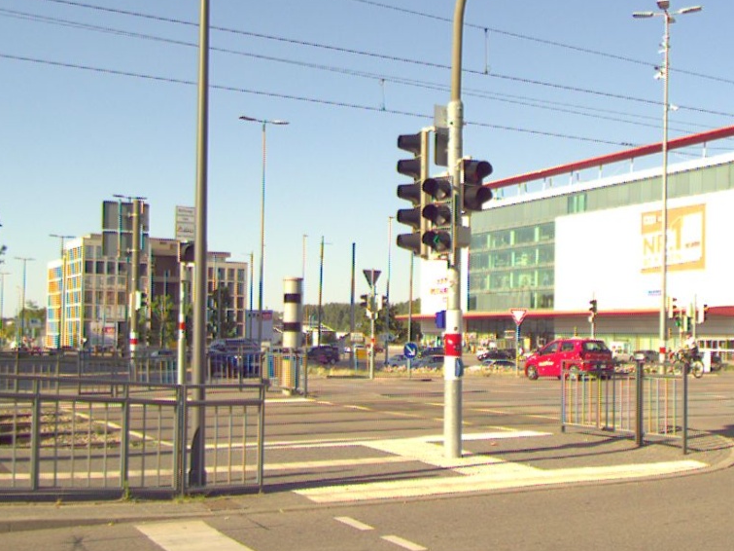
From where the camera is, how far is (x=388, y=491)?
324 inches

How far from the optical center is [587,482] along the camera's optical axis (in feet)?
29.2

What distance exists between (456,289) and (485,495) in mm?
2941

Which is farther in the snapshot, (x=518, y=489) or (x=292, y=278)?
(x=292, y=278)

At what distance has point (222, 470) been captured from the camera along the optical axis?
896 cm

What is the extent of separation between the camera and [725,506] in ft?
25.8

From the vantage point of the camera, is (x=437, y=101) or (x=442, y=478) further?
(x=437, y=101)

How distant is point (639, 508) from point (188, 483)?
3701 millimetres

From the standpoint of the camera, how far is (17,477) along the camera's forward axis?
8127 mm

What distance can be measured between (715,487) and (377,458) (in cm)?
328

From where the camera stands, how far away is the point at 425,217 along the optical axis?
34.0 feet

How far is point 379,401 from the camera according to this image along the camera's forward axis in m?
17.2

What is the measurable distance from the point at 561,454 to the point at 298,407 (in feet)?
20.0

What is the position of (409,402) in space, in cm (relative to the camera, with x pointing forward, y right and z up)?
(1695, 76, -218)

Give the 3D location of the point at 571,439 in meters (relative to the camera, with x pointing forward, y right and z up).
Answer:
(11.66, 2.49, -1.92)

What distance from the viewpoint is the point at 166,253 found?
734 inches

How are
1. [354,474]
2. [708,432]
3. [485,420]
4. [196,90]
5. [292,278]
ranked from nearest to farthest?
[196,90]
[354,474]
[708,432]
[485,420]
[292,278]

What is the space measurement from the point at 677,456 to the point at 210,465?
5.31 m

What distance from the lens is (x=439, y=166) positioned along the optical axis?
10.4 meters

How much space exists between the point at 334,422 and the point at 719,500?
6.35m

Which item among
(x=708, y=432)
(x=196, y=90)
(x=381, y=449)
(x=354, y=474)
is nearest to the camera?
(x=196, y=90)

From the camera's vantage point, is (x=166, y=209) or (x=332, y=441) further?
(x=166, y=209)

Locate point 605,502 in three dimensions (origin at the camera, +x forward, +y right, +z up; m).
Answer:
(8.01, 2.00, -1.83)
